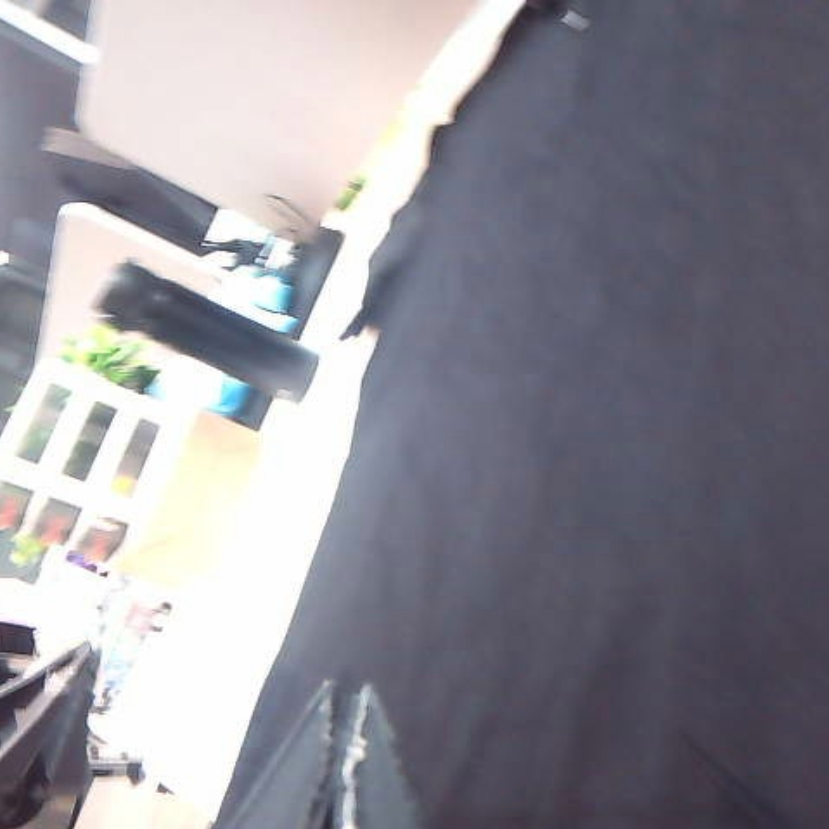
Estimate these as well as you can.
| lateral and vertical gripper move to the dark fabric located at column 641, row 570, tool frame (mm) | right by 78, then down by 99 |
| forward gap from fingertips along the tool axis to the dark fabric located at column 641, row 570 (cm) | 13.5 |
